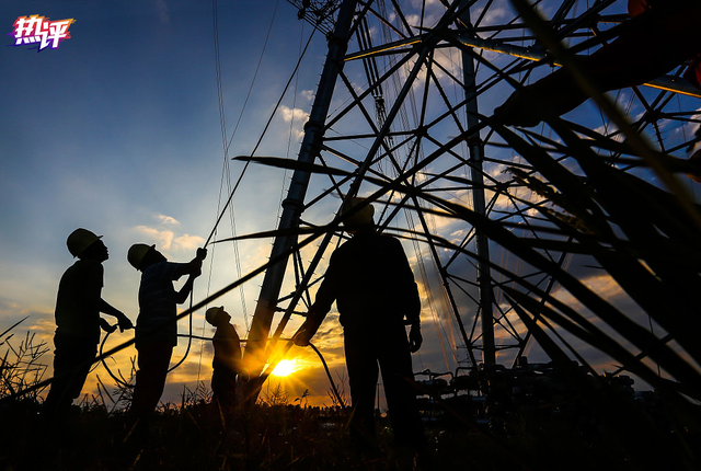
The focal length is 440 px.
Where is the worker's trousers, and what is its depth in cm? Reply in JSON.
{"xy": [392, 381], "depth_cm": 257.9}
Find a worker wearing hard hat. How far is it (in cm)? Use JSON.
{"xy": [372, 323], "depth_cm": 271.2}
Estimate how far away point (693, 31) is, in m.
1.125
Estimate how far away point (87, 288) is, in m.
3.412
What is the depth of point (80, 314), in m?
3.358
